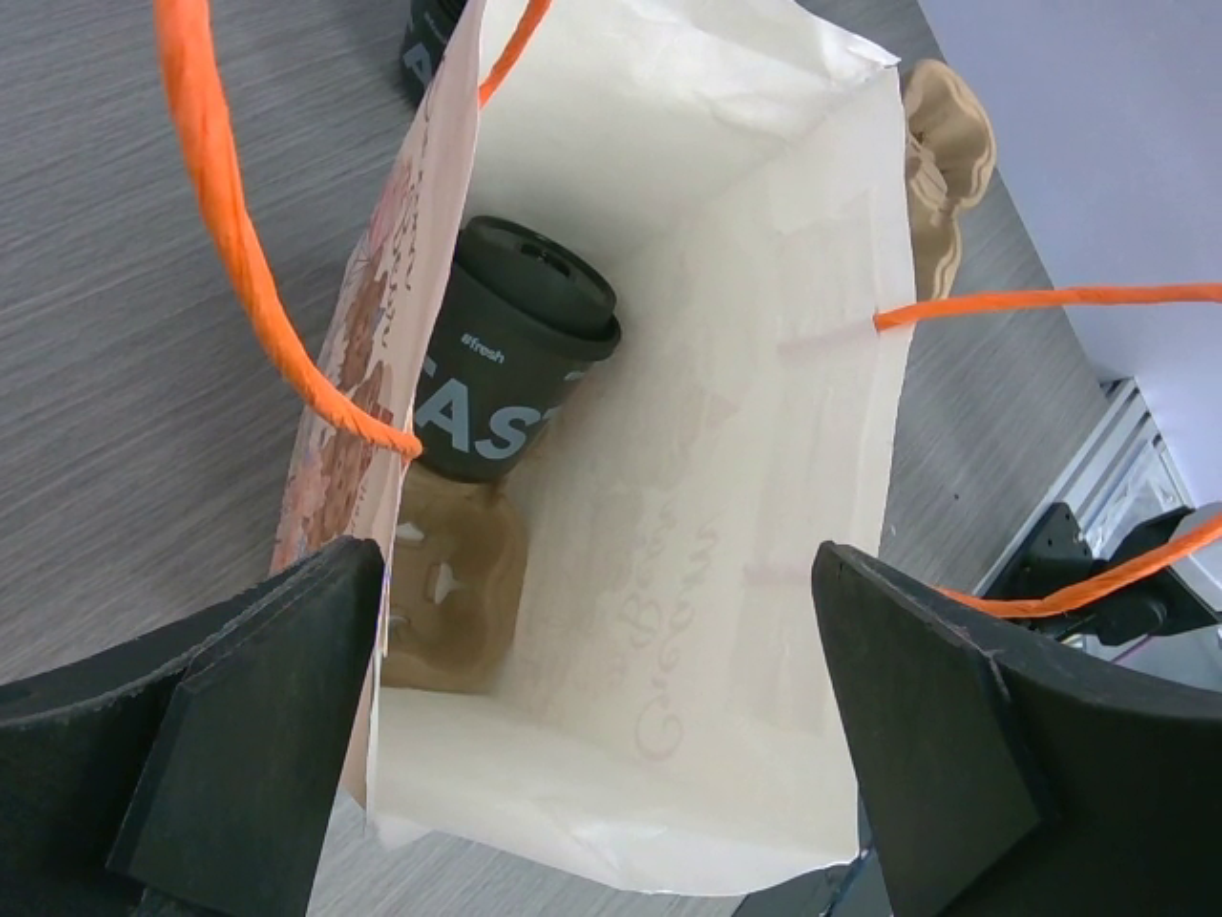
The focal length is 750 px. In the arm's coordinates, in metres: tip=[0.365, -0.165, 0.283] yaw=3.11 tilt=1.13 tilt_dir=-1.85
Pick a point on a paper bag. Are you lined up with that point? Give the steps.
Paper bag: at (711, 148)
Going straight down, the gripper lands at: (353, 584)
Offset right in the image ~ 0.071 m
Offset up in the image ~ 0.142 m
Image right, in the arm's axes = (cos(yaw), sin(yaw)) = (cos(3.11), sin(3.11)) = (-1.000, 0.032)
Image up, in the arm's axes = (-sin(yaw), cos(yaw)) = (-0.032, -1.000)
Move = offset right * image right + offset up * image up = 0.071 * (-1.000, 0.032) + 0.142 * (-0.032, -1.000) = (-0.076, -0.140) m
Goal = tip + move = (0.365, -0.165) + (-0.076, -0.140) = (0.289, -0.305) m
Distance to move = sqrt((-0.076)**2 + (-0.140)**2) = 0.159 m
Lined up (within 0.02 m)? 0.159 >= 0.02, so no
